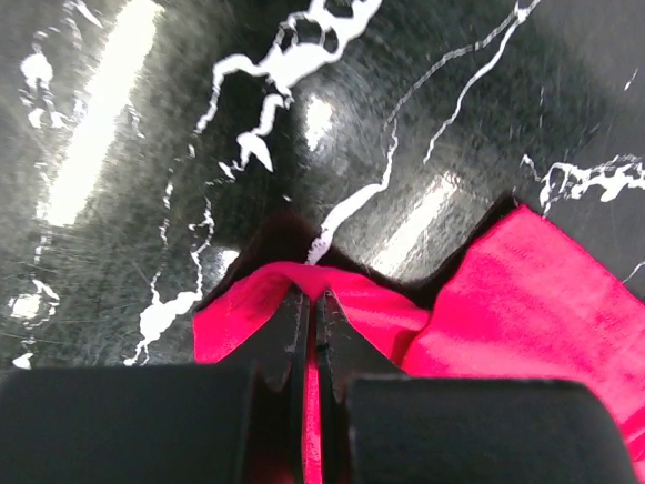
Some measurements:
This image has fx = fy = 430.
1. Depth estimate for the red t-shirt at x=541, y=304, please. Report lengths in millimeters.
Roughly 177 millimeters.
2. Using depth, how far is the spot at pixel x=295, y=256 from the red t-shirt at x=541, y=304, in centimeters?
I'd say 10.4 centimeters.
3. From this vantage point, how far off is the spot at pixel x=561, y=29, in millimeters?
Somewhere near 125 millimeters.
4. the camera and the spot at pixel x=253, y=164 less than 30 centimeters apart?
yes
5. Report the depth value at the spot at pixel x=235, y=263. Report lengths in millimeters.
The spot at pixel x=235, y=263 sits about 148 millimeters away.
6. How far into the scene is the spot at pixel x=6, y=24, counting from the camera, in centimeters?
Looks like 10.0 centimeters.
